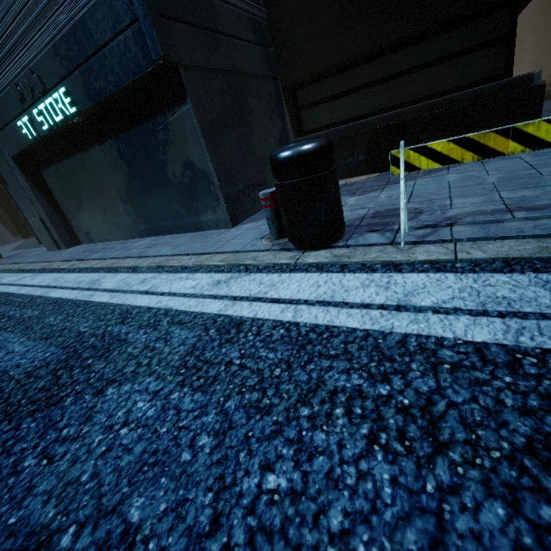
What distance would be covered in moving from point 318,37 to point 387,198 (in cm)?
354

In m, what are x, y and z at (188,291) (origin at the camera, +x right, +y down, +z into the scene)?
(-0.82, 0.15, 2.61)

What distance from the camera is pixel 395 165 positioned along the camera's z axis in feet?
7.28

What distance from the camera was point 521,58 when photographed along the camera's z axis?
209 ft

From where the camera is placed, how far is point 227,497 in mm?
932

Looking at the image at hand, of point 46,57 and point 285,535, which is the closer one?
point 285,535

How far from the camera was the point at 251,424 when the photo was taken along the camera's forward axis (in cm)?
116

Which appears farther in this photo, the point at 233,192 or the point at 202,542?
the point at 233,192

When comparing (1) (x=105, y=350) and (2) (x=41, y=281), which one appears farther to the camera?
(2) (x=41, y=281)

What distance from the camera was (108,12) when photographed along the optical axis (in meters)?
3.29

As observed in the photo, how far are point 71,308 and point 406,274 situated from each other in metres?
3.36

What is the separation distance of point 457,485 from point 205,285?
2260mm

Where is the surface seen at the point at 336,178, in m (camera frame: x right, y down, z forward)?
(0.55, -0.88, 2.49)

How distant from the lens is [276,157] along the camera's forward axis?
2377 mm

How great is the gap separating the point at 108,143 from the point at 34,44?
149 centimetres

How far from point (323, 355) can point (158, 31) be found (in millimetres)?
3805

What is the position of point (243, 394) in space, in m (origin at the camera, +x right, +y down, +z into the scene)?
(-0.15, 0.57, 1.31)

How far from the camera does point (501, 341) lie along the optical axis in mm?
1219

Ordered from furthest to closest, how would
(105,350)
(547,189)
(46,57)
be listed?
(46,57) > (547,189) > (105,350)

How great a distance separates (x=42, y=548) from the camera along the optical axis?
0.93 m

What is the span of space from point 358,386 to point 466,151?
6.14ft

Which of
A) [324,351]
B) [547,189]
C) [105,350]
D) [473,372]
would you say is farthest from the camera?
[547,189]

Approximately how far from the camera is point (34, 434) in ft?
4.68
